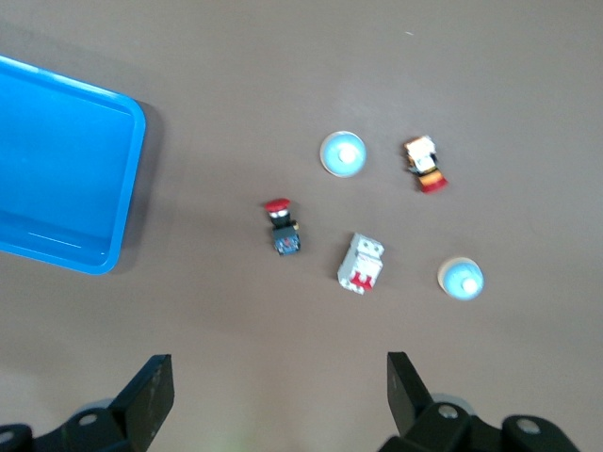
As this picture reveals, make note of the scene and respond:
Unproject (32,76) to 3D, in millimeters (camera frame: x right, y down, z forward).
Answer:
(-351, -195, 468)

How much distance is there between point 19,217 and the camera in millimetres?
540

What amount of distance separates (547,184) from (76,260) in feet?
2.35

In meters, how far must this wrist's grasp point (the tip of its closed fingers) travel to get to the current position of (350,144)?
0.39

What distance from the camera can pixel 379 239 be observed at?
1.851ft

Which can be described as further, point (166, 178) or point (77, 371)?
point (77, 371)

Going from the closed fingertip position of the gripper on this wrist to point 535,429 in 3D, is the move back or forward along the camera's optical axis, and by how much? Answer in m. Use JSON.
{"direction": "back", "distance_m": 0.071}

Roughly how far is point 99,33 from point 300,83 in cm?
27.7

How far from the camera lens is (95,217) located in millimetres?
542

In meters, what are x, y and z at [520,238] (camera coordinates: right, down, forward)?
(0.340, 0.018, 0.568)

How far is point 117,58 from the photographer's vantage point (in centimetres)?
49.3

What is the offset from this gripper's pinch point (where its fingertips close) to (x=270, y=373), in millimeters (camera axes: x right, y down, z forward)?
(-45, 187, 451)

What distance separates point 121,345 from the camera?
0.60 metres

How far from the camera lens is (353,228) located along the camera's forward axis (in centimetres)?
55.8

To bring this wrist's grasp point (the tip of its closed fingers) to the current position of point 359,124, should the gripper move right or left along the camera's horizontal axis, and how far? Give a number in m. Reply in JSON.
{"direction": "right", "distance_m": 0.091}

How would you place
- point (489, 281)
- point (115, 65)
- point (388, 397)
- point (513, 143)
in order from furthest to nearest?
point (489, 281) > point (513, 143) > point (115, 65) > point (388, 397)

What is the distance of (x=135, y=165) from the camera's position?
49.6cm

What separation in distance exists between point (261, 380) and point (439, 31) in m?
0.60

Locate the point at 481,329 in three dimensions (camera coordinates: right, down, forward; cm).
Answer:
(29.7, 17.0, 60.4)

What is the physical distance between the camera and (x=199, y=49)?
0.49 m

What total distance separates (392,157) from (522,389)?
47.3 centimetres

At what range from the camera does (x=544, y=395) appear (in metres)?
0.64

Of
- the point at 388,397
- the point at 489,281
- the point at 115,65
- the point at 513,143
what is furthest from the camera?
the point at 489,281

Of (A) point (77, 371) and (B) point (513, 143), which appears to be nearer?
(B) point (513, 143)

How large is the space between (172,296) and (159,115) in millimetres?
276

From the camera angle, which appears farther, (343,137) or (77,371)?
(77,371)

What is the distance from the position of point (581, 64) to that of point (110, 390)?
0.89 m
